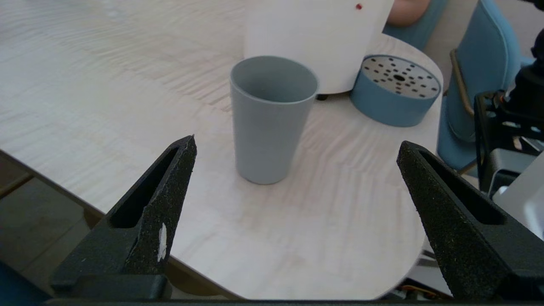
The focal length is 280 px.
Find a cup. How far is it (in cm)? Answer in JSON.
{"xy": [270, 119], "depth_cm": 23.3}
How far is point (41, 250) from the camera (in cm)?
102.4
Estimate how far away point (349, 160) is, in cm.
34.4
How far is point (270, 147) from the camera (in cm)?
26.0
